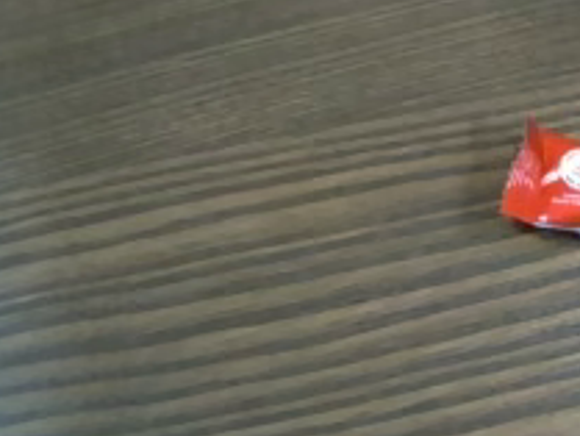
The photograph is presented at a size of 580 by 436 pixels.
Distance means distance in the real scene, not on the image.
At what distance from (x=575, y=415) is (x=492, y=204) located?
6.2 cm

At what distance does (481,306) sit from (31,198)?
5.15 inches

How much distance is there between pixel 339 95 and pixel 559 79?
6.9 cm

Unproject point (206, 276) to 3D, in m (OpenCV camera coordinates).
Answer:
(-0.023, 0.016, 0.254)

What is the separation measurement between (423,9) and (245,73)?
62 mm

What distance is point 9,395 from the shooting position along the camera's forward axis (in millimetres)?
241

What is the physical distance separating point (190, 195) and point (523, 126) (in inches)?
4.03

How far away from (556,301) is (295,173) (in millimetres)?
82

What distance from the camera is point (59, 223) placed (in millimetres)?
260

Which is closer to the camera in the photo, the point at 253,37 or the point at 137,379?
the point at 137,379

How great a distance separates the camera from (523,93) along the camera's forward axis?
0.906ft

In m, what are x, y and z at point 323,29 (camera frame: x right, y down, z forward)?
(0.011, -0.061, 0.285)

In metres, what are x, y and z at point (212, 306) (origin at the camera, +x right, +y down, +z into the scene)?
(-0.021, 0.024, 0.250)

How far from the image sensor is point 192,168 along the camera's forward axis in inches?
10.48

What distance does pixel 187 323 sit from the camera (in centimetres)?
24.9

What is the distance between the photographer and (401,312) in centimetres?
25.0

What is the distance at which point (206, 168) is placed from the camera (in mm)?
266

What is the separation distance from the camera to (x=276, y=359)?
0.24m

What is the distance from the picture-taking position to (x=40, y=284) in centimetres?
25.3
